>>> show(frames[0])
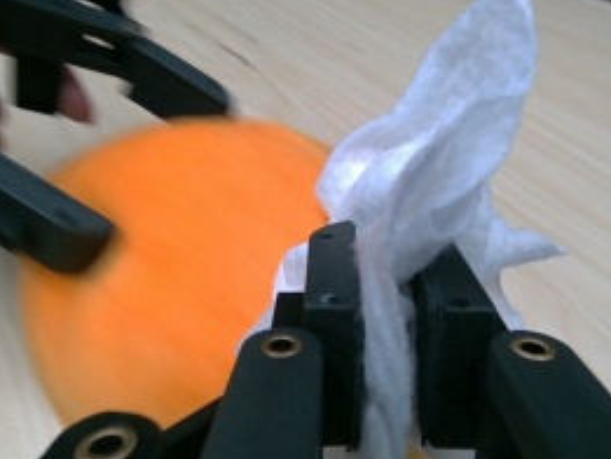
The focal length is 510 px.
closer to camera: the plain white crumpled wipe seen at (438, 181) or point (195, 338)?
the plain white crumpled wipe seen at (438, 181)

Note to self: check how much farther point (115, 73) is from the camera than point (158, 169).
0.042 meters

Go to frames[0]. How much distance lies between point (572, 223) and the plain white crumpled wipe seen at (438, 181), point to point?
0.209 meters

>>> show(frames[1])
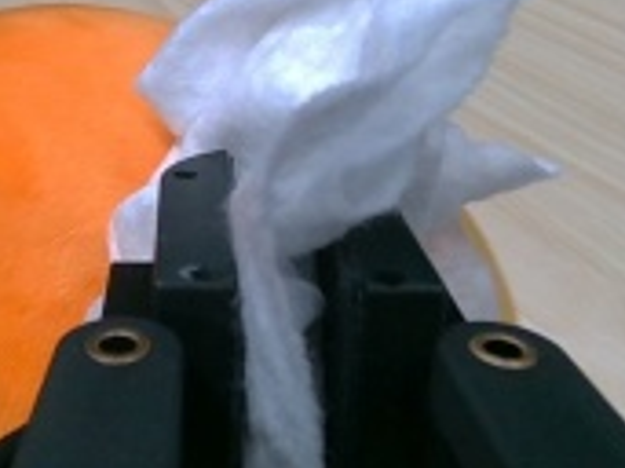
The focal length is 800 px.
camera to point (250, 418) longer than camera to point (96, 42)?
nope

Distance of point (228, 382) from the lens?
0.077 meters

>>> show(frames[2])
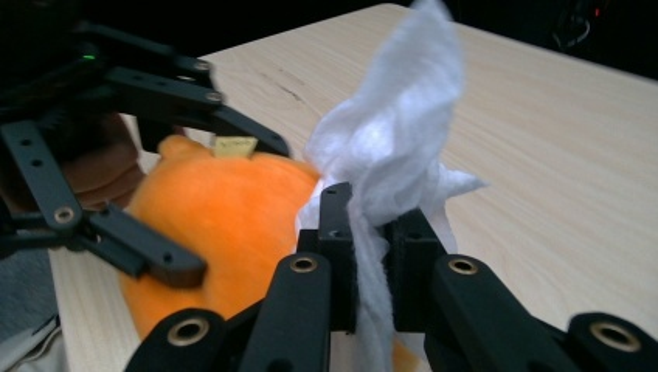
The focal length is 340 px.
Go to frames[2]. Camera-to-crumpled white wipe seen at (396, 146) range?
0.082 meters

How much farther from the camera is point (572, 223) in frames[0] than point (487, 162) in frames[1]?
0.159 meters

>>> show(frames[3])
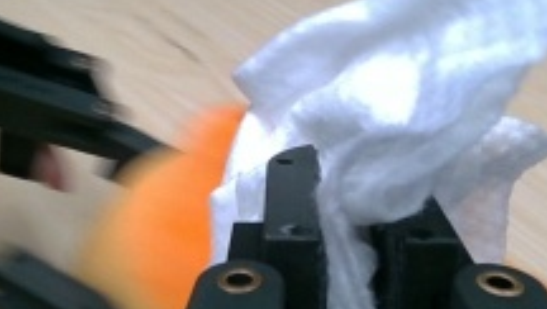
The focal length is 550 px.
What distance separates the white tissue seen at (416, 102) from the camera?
0.084 meters

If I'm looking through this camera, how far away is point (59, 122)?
0.180 meters

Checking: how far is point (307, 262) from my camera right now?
0.075 meters

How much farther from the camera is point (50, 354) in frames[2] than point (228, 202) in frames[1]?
0.199 meters

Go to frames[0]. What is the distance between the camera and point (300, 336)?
0.070 meters

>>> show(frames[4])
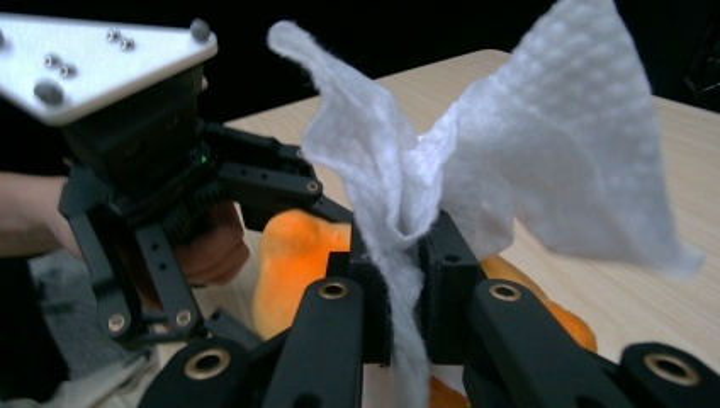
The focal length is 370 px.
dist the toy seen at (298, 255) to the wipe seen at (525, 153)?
0.071 meters

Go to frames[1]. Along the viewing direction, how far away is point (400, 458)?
0.082 meters

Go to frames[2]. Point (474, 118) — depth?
0.350 meters

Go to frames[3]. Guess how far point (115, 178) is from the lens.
0.190 meters

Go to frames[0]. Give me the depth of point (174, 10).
0.443 meters

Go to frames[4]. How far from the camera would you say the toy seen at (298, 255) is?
0.115 meters

